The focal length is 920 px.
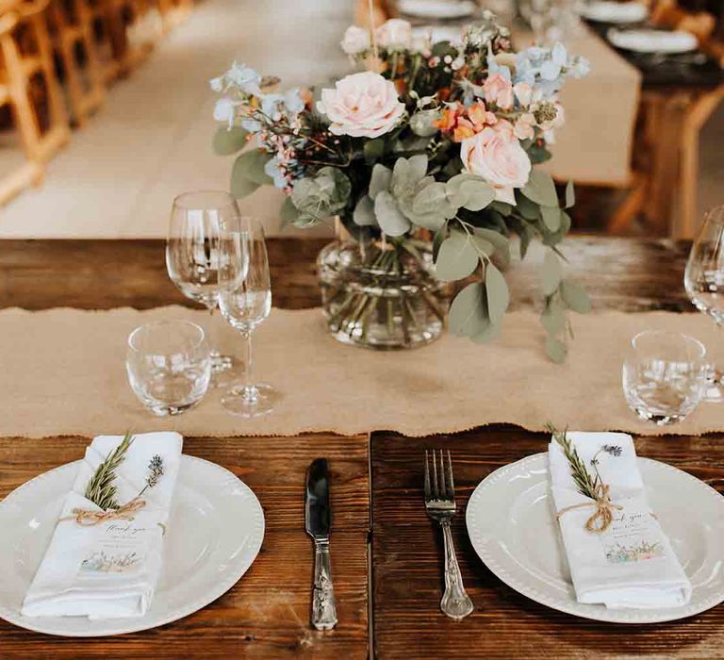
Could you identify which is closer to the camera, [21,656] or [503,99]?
[21,656]

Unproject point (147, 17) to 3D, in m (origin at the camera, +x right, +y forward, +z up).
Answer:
(-1.63, 7.03, 2.38)

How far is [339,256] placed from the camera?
1.30m

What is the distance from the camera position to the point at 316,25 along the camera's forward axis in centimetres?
739

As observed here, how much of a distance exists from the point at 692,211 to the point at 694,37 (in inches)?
24.9

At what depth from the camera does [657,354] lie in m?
1.16

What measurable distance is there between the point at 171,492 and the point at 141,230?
2879 millimetres

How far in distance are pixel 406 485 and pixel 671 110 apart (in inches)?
104

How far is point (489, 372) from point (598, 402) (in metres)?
0.15

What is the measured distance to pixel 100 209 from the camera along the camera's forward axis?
153 inches

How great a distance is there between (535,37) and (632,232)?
0.85 m

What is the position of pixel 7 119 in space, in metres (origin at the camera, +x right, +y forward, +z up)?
(-1.93, 5.01, 1.14)

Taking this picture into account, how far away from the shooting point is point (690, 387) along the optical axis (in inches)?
43.3

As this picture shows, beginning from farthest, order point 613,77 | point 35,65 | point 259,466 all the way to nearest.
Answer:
point 35,65 > point 613,77 > point 259,466

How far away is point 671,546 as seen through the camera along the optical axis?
89 centimetres

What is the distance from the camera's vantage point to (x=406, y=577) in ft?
2.82

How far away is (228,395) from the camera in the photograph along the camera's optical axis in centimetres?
117

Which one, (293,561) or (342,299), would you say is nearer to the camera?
(293,561)

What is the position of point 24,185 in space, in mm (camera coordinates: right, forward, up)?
(-1516, 4141, 649)

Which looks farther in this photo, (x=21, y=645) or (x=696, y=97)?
(x=696, y=97)

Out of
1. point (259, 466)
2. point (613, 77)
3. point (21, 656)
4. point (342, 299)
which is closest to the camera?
point (21, 656)

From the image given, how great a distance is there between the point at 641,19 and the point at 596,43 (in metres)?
0.59

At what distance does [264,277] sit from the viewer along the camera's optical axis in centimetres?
115
